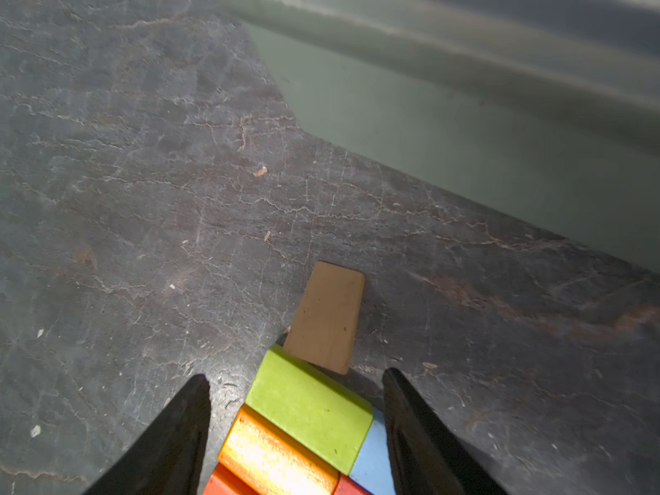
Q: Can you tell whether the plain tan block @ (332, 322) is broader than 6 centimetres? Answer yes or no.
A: No
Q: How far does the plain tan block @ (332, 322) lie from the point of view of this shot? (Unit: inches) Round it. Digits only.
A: 6
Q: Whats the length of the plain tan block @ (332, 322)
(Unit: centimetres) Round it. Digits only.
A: 5
